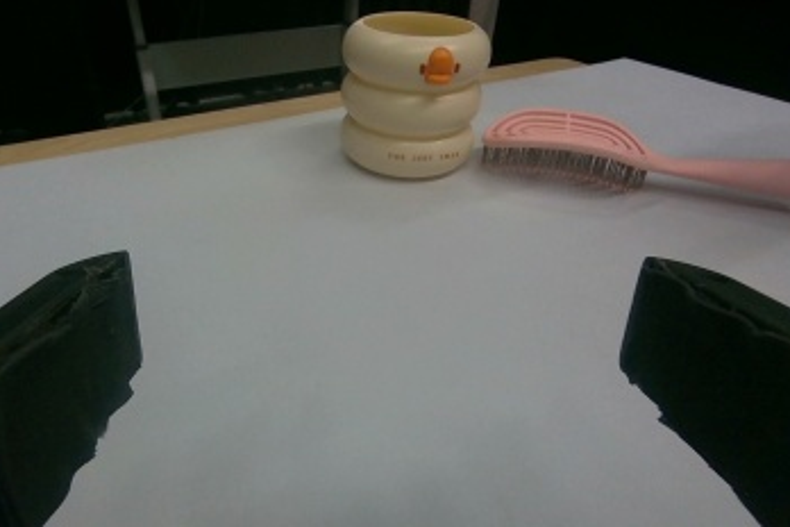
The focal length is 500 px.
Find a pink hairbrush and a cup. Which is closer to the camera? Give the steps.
Pink hairbrush: pixel (573, 146), depth ≈ 34.6 cm
Cup: pixel (416, 53), depth ≈ 30.8 cm
Depths: 30.8 < 34.6
Closer to the camera: cup
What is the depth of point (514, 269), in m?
0.282
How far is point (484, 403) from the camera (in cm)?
20.7
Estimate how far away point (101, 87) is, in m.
1.683
